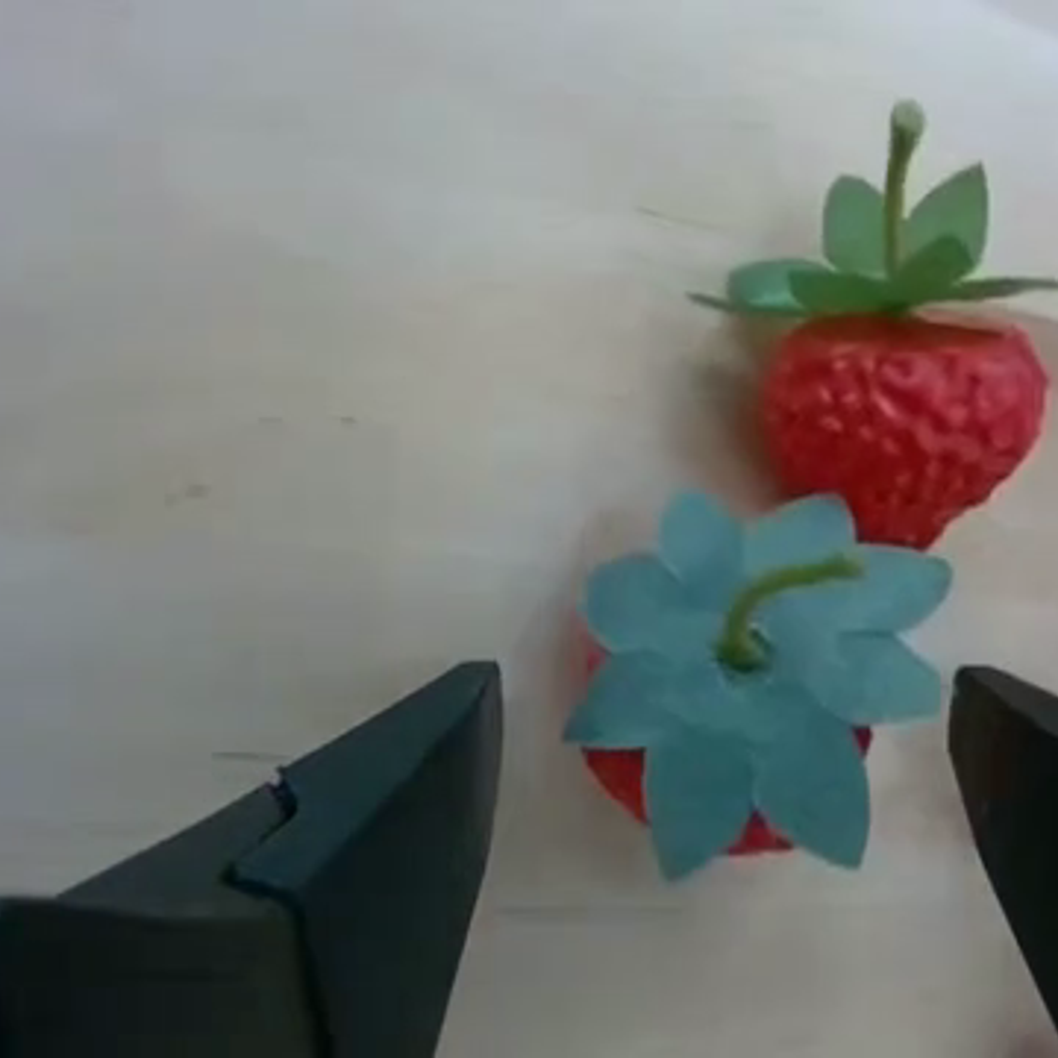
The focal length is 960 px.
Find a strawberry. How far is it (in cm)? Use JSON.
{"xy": [906, 395], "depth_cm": 10.3}
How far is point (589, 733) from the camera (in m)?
0.10
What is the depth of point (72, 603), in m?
0.09
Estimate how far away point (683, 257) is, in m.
0.12
